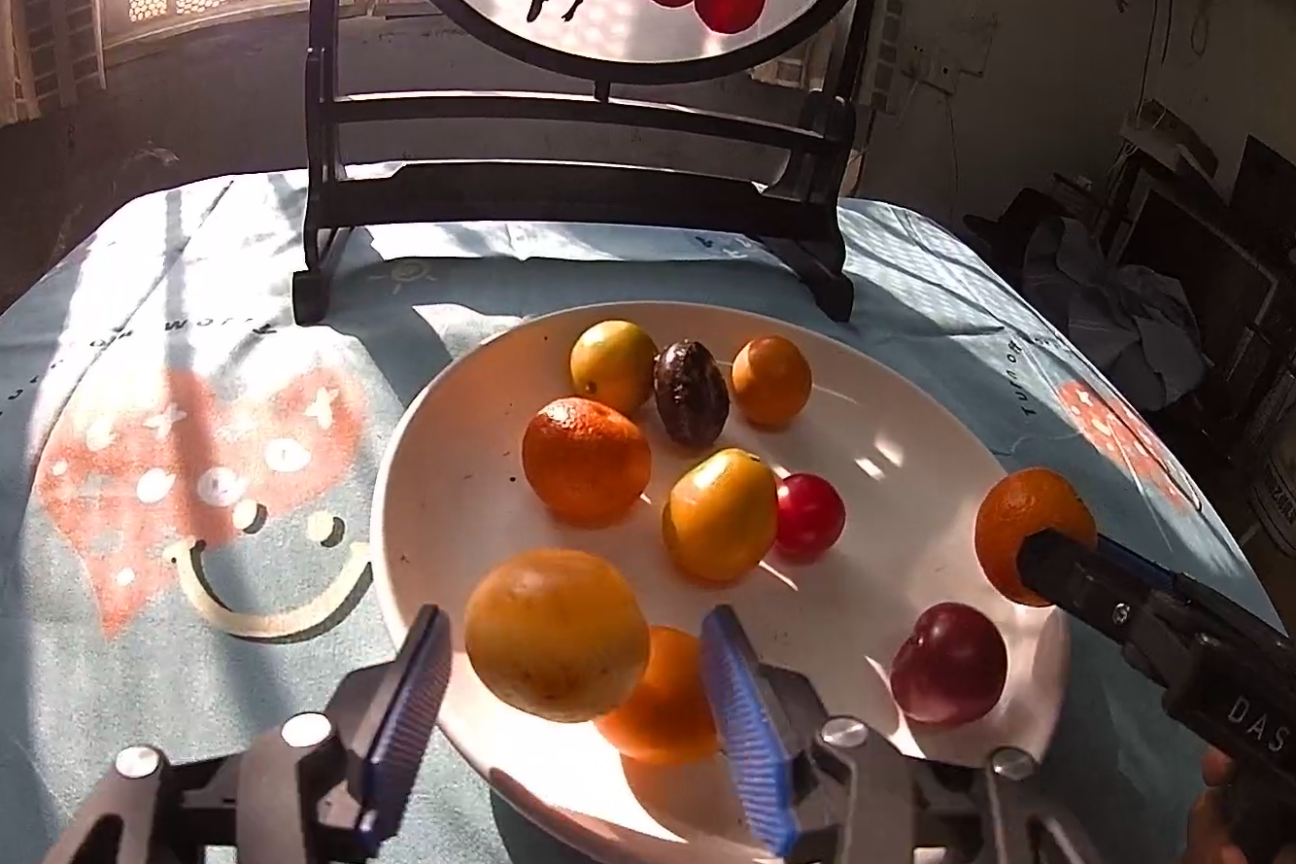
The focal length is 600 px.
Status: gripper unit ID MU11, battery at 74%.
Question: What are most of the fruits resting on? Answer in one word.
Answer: Plate

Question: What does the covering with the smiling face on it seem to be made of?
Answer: It seems to be made of fabric.

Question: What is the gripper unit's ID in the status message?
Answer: The gripper unit's ID is MU11.

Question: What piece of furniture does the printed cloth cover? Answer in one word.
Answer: Table

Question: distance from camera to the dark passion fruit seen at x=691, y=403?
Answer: 22.5 centimetres

